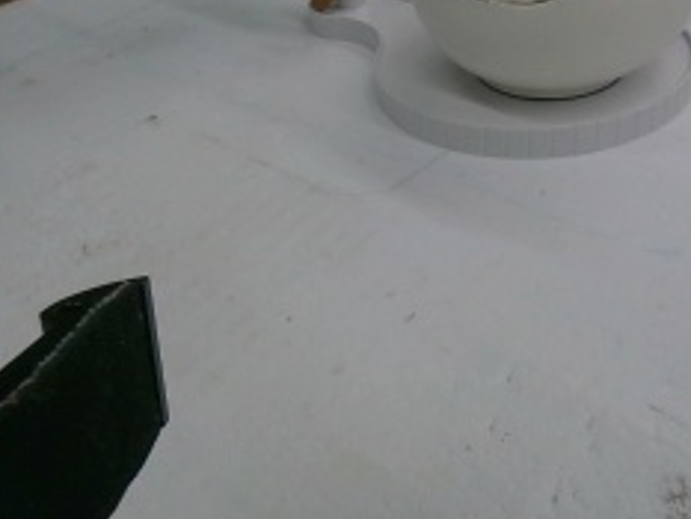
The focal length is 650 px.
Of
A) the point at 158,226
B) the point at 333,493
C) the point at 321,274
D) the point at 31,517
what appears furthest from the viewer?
the point at 158,226

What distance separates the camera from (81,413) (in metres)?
0.073

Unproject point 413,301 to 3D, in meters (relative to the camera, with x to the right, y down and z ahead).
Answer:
(0.025, 0.015, 0.232)

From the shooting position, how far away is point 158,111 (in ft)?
1.250

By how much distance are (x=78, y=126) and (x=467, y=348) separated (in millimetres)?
279

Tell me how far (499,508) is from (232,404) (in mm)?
90

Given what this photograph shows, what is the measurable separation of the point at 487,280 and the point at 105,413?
17.6 cm

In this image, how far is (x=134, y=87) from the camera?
0.412 metres

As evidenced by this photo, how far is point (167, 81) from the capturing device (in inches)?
16.14

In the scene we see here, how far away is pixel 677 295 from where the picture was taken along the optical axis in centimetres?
21.2

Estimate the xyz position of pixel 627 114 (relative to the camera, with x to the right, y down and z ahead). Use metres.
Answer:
(0.125, -0.064, 0.278)

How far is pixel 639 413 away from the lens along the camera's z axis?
18.1cm

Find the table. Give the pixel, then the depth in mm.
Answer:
(363,306), 234 mm

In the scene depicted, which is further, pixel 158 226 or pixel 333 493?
pixel 158 226

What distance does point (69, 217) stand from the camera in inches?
12.25

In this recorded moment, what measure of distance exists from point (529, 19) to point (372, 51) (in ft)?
0.525

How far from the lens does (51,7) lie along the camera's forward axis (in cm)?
56.2

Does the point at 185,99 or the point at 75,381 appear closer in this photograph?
the point at 75,381
